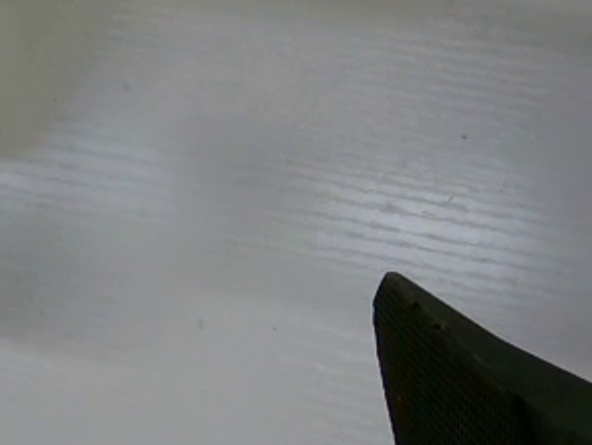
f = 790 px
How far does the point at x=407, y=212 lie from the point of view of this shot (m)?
0.228 metres

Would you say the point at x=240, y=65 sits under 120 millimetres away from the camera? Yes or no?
No

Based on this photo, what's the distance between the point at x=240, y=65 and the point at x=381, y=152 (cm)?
4.5 centimetres

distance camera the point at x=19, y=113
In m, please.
0.219 metres

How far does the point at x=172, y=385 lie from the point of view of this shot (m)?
0.261 metres

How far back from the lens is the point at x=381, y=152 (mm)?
220 millimetres

